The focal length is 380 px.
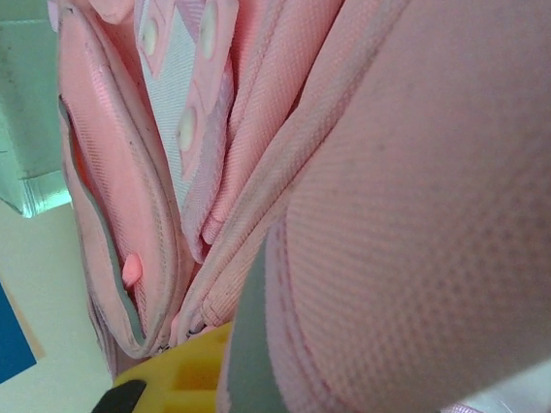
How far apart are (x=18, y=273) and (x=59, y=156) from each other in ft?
0.992

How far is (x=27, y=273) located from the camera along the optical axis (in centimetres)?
60.8

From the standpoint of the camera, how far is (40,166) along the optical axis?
407 mm

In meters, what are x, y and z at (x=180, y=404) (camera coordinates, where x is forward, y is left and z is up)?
(0.059, 0.015, -0.031)

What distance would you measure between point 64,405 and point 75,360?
76 mm

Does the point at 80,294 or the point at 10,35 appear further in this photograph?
the point at 80,294

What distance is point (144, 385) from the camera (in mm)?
62

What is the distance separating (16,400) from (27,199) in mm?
396

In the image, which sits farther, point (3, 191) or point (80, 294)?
point (80, 294)

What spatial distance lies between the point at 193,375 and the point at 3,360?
2.276 ft

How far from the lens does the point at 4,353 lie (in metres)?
0.585

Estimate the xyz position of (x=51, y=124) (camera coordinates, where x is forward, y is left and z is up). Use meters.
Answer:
(0.406, 0.246, 0.090)

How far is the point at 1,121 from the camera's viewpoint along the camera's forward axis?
379 mm

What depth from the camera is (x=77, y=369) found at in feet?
2.161

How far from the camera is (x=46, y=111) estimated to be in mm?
400

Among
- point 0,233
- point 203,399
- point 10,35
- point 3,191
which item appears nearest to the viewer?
point 203,399

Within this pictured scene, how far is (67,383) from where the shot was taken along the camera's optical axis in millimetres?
647

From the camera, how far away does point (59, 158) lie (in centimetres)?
41.7

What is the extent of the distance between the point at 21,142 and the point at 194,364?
1.375ft

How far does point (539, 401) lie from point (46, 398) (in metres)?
0.718

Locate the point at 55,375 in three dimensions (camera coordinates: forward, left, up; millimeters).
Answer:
(634, 375, -289)

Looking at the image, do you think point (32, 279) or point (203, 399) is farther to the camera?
point (32, 279)

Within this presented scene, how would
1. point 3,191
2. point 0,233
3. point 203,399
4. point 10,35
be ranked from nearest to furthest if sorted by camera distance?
point 203,399 → point 10,35 → point 3,191 → point 0,233
